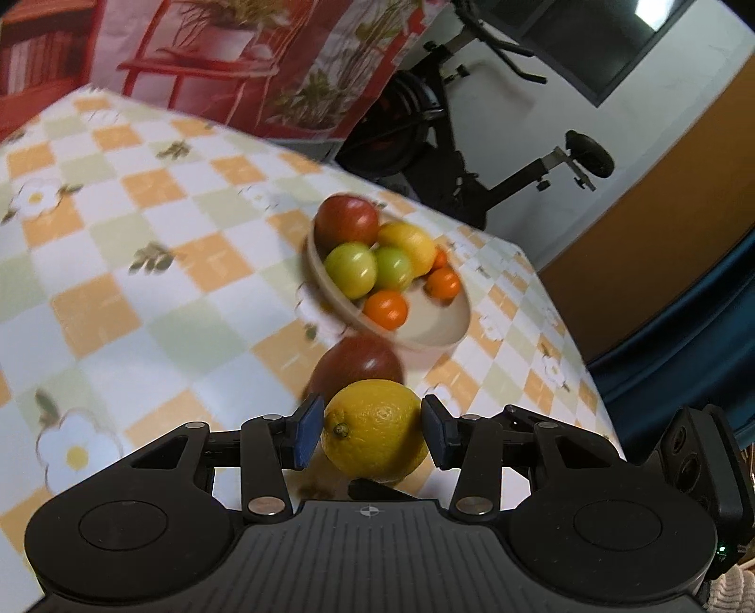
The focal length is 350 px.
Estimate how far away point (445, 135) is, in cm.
120.1
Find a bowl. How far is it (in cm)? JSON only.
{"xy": [433, 324], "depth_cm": 37.7}
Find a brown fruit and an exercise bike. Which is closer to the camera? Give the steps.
Brown fruit: at (363, 356), depth ≈ 21.6 cm
Exercise bike: at (389, 143), depth ≈ 131.0 cm
Compare the depths: 21.6 < 131.0
Closer: brown fruit
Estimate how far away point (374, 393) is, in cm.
15.1
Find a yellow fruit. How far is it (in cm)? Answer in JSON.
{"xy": [373, 439], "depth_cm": 14.1}
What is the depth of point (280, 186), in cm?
38.6
